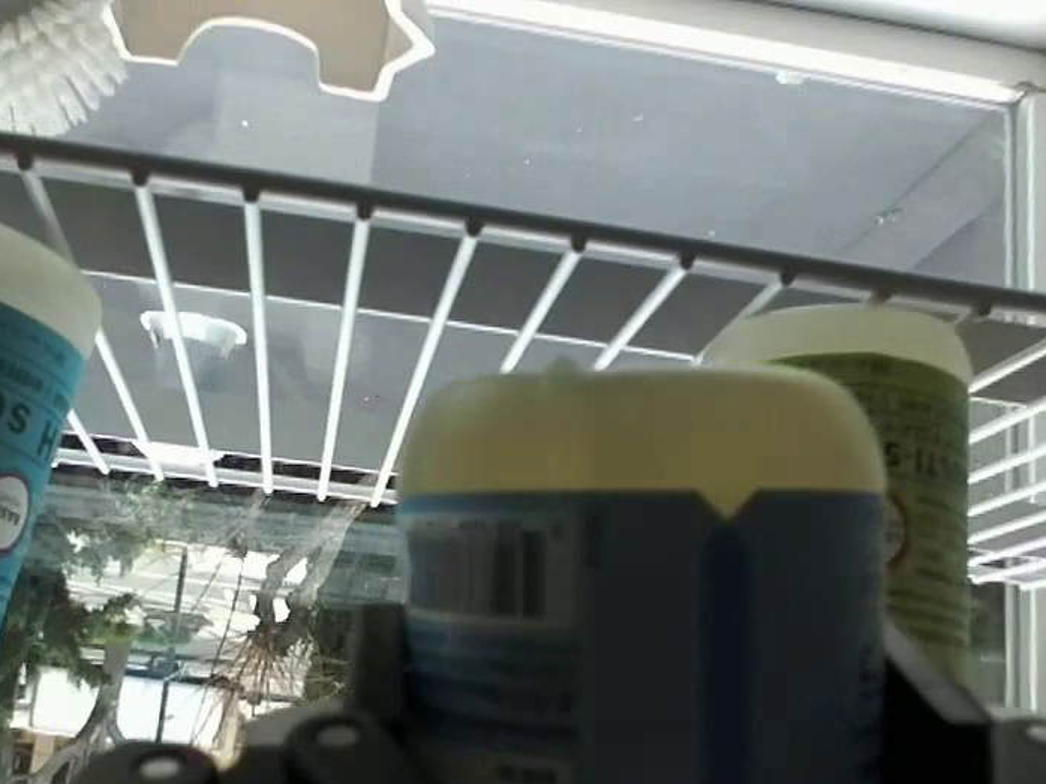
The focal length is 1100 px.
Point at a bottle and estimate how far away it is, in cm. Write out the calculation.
Position in the image: (639, 507)
Edge pixels: (405, 637), (880, 637)
Span in pixels = 880 − 405 = 475 px
True span ≈ 5.8 cm
Distance from the camera = focal length × true span ÷ span in pixels = 1100 × 5.8 ÷ 475 = 13.4 cm
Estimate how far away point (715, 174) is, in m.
0.70
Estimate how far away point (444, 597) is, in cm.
13.3
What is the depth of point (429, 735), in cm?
13.4
